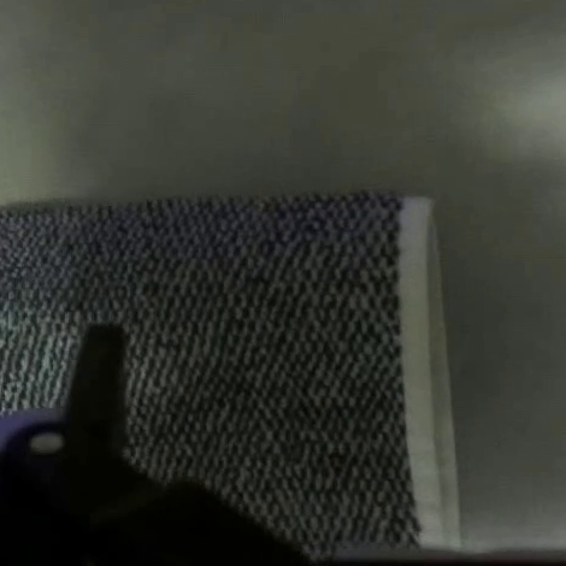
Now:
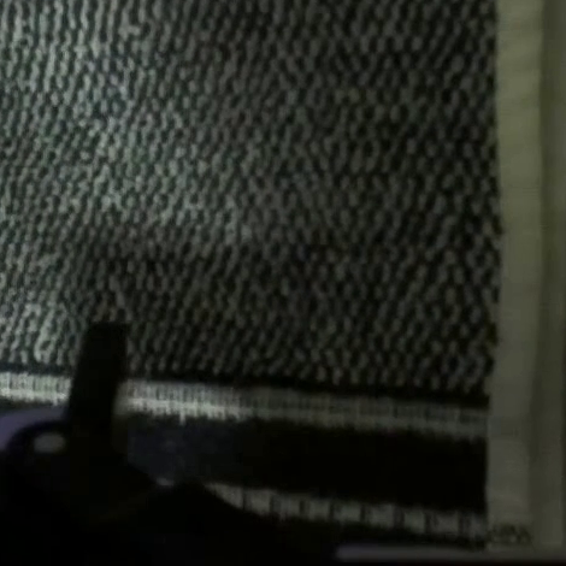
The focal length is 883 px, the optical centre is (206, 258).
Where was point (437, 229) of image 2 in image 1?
[372, 530]
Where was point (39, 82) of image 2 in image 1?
hidden
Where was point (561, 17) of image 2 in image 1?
[438, 387]
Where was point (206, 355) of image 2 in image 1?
out of view
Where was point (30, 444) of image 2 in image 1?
on the gripper
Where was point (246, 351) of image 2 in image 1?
out of view
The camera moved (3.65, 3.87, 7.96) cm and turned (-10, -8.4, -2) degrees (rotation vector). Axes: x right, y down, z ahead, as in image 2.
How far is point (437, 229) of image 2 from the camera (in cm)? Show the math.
Same point in image 1: (372, 530)
Lens distortion: small
With the camera's turn undone = (372, 530) rotated by (10, 8.4, 2) degrees = (495, 383)
Parallax in y = 383 − 229 = 154 px
Pixels from centre = 383 − 258 = 125 px
Depth = (focal length × move down − pixels from centre × move ahead) ÷ parallax = (883 × 3.87 − 125 × 7.96) ÷ 154 = (3417.21 − 995) ÷ 154 = 2422.21 ÷ 154 = 15.7 cm
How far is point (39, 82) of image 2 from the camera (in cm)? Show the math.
Same point in image 1: hidden, so can't triangulate
Depth by eye ≈ 18.4 cm
